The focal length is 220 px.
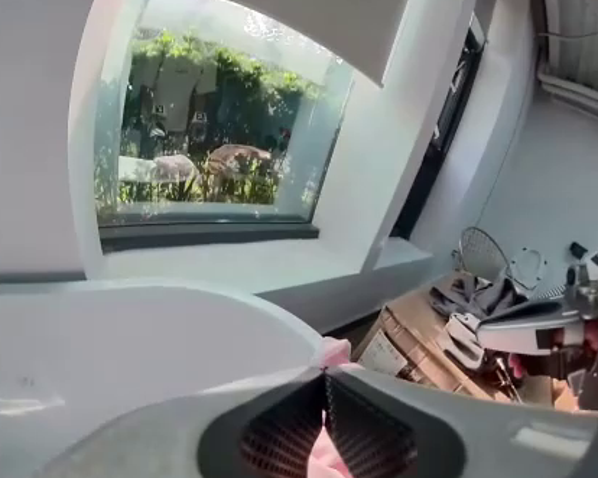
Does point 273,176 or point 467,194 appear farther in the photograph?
point 467,194

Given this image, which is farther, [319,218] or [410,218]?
[410,218]

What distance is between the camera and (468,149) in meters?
1.102

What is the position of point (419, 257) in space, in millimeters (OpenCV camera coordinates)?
(737, 106, 1205)

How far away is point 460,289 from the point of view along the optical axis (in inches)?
20.89

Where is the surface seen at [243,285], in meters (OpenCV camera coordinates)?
(-0.154, 0.125, 0.584)

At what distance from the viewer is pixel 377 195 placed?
2.429 feet

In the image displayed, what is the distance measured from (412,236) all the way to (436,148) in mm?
644

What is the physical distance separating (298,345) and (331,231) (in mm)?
647

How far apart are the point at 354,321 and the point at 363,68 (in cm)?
107.5

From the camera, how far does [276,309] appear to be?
390mm

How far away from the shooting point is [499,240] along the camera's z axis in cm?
195.7

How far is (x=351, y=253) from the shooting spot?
0.848m

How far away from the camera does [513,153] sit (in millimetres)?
1558

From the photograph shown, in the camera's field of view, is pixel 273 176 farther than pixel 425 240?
No

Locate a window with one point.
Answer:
[210, 136]

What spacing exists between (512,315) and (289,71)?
0.892 metres

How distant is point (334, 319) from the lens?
0.887 m
